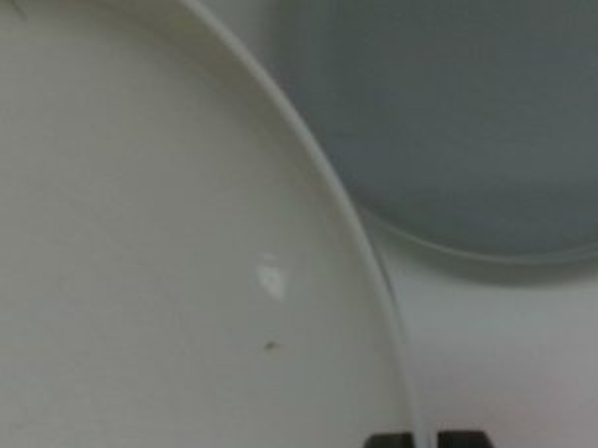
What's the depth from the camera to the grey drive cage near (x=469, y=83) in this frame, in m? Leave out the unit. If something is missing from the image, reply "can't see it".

can't see it

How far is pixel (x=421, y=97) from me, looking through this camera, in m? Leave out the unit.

0.338

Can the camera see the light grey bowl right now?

yes

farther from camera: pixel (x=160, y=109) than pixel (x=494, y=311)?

no

